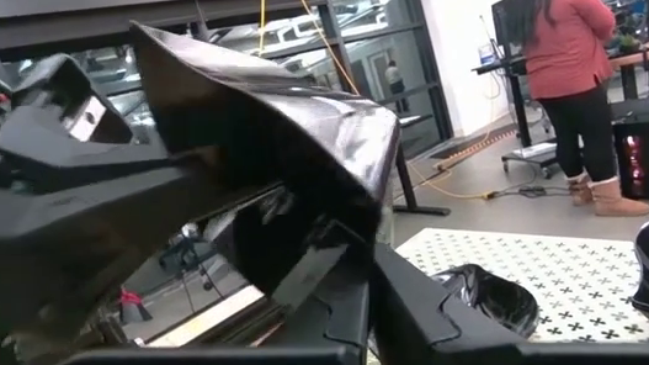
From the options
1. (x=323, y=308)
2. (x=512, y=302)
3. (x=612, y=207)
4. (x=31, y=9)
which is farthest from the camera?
(x=31, y=9)

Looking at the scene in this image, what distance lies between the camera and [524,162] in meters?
3.502

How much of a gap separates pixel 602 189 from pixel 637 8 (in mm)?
1323

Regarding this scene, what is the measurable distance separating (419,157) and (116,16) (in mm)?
3347

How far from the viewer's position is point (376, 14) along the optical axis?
4.579m

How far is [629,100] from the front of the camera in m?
2.377

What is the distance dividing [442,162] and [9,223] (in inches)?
175.60

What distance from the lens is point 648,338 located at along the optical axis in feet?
0.619

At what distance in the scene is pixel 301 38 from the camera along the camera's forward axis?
3873 mm

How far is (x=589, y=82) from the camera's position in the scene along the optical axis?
2.142 metres

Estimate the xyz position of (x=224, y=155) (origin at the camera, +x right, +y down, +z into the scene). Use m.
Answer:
(-0.032, -0.008, 0.127)

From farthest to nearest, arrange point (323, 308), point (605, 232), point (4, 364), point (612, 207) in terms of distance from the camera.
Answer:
point (612, 207), point (605, 232), point (4, 364), point (323, 308)

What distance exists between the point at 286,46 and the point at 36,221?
392.8 centimetres

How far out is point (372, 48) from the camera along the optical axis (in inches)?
179.30

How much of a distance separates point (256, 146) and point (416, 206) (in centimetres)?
324.1

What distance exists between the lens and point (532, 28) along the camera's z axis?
2.238 metres

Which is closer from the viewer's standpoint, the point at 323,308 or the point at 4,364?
the point at 323,308

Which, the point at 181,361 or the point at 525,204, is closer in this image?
the point at 181,361

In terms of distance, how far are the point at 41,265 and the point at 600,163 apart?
106.90 inches

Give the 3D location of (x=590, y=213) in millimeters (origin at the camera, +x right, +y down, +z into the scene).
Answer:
(1599, 189, 2345)

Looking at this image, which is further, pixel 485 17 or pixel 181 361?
pixel 485 17

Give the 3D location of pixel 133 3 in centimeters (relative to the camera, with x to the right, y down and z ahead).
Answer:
(-140.9, -132.2, 297.0)

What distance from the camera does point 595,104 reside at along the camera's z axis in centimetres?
218.9
